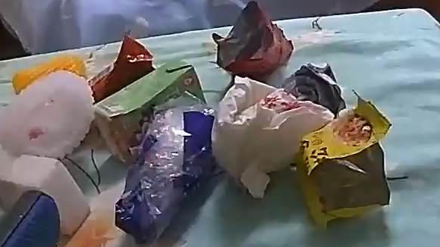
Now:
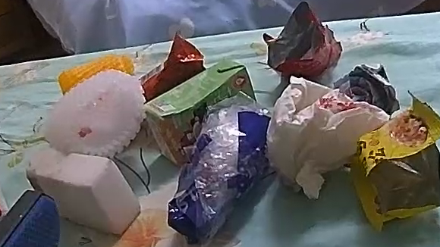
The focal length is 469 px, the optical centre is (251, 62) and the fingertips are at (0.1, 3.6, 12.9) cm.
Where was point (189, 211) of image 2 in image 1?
[135, 211]
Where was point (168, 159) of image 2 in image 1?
[118, 159]
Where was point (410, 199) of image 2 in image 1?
[356, 198]
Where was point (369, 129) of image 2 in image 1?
[313, 128]
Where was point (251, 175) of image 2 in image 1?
[197, 175]
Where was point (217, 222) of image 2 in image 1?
[163, 223]
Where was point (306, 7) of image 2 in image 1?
[255, 7]
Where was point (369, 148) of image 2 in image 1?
[311, 147]
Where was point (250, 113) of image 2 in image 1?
[196, 113]
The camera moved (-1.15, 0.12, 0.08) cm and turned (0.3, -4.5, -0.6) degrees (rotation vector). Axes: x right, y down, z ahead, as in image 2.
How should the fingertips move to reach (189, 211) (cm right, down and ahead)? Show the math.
In image 1: (135, 211)
Lens distortion: too large to triangulate
Depth by eye ~ 24.9 cm
Right of the camera ~ -3.4 cm
Down from the camera ~ 8.3 cm
Offset = (right, down, depth) - fingertips = (-3.4, 8.3, 24.9) - (0.1, 3.6, 12.9) = (-3.5, 4.7, 12.0) cm
Would the fingertips close on that exact spot? no
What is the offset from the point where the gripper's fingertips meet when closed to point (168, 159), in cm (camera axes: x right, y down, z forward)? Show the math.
In image 1: (118, 159)
Lens distortion: too large to triangulate
Depth by eye ~ 33.8 cm
Right of the camera ~ -6.1 cm
Down from the camera ~ 7.2 cm
Offset = (right, down, depth) - fingertips = (-6.1, 7.2, 33.8) - (0.1, 3.6, 12.9) = (-6.2, 3.6, 20.9) cm
Would the fingertips close on that exact spot? no
